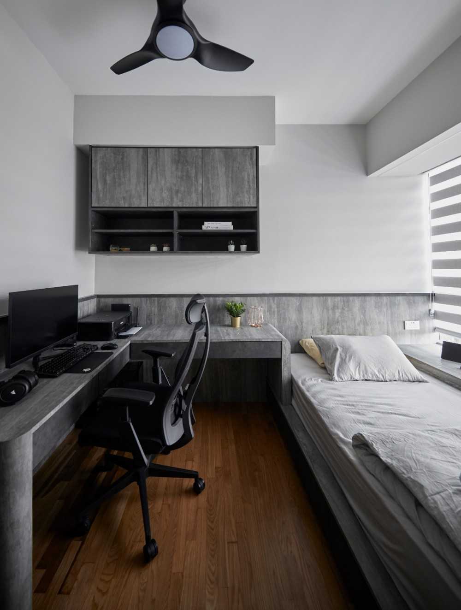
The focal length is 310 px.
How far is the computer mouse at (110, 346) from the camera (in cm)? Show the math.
Edge pixels: (100, 346), (118, 346)
Physical span ≈ 11.8 cm
Apparent span = 118 - 100 = 18 px
Distance from the camera = focal length · physical span / apparent span = 310 · 11.8 / 18 = 203.2 cm
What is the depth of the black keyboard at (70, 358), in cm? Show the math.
Edge pixels: (37, 376), (96, 345)
Physical span ≈ 37.6 cm
Apparent span = √((96 - 37)² + (376 - 345)²) = 67 px
Distance from the camera = focal length · physical span / apparent span = 310 · 37.6 / 67 = 174.0 cm
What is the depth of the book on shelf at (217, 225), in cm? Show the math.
Edge pixels: (202, 226), (232, 226)
Physical span ≈ 27.6 cm
Apparent span = 232 - 202 = 30 px
Distance from the camera = focal length · physical span / apparent span = 310 · 27.6 / 30 = 285.2 cm
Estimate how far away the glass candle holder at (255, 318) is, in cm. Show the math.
Edge pixels: (255, 306), (255, 327)
Physical span ≈ 20.9 cm
Apparent span = 327 - 306 = 21 px
Distance from the camera = focal length · physical span / apparent span = 310 · 20.9 / 21 = 308.5 cm
